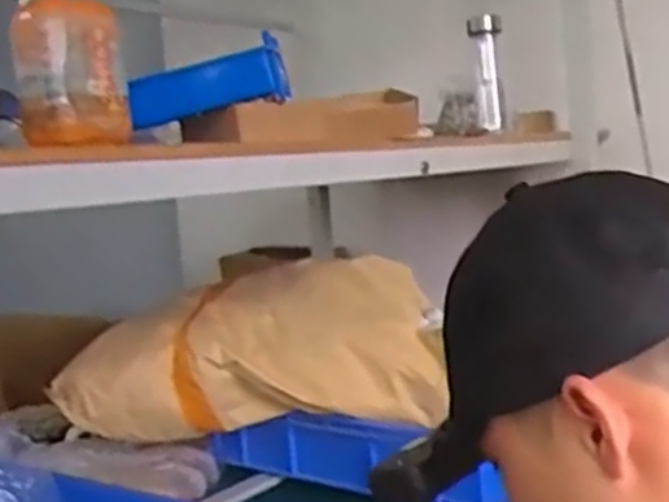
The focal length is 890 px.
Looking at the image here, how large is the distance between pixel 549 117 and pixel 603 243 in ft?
4.55

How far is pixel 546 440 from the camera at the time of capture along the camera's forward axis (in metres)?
0.47

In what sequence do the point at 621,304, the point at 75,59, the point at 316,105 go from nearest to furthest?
the point at 621,304, the point at 75,59, the point at 316,105

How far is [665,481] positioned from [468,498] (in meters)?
0.80

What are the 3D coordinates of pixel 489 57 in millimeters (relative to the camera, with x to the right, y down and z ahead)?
(275, -343, 1570)

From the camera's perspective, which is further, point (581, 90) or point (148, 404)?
point (581, 90)

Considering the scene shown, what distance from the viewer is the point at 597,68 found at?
1.72 metres

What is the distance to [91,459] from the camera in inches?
62.32

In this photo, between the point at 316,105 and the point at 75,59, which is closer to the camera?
the point at 75,59

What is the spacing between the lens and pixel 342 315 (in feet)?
4.83

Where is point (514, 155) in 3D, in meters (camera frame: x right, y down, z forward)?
(0.302, -0.162, 1.486)

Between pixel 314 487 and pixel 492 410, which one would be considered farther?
pixel 314 487

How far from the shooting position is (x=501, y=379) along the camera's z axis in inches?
19.35

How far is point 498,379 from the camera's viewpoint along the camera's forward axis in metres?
0.49

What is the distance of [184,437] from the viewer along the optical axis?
1.58 meters

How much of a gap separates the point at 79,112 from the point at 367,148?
414 millimetres

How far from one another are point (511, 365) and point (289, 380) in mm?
985

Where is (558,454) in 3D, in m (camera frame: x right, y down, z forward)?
(0.120, 0.109, 0.472)

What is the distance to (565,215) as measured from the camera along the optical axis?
477 mm

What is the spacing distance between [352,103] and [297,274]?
0.38 meters

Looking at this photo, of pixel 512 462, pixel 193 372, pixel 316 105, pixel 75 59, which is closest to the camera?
pixel 512 462

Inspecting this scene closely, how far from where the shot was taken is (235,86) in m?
1.13

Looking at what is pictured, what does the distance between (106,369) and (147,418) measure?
17.8 cm
